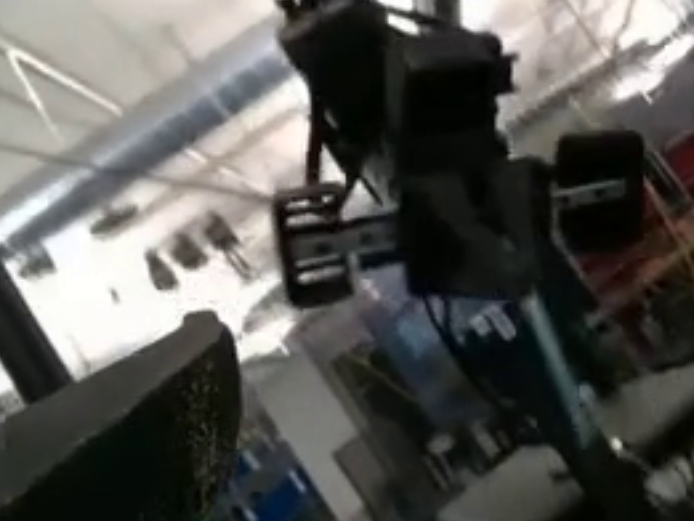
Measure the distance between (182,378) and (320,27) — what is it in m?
0.38

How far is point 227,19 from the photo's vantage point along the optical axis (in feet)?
12.72

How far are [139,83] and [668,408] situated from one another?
317.9cm

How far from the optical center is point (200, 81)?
4018 mm

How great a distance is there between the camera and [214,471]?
0.353ft

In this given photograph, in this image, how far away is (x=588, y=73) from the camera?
455.2 cm

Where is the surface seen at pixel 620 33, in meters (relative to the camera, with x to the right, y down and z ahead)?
(1.476, -1.221, 4.467)

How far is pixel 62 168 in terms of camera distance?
412.1 cm

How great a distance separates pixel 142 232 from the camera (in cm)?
473.2

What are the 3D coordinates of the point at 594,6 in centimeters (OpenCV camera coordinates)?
(134.0, -137.2, 450.0)

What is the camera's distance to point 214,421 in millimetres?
107

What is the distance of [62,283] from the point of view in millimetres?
4692

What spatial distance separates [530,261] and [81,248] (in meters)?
4.56

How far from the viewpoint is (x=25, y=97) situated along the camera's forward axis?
145.46 inches

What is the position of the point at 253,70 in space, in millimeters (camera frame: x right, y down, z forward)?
(-403, -858, 3963)

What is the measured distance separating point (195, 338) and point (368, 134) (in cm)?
37.4

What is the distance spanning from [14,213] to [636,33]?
3.21 metres
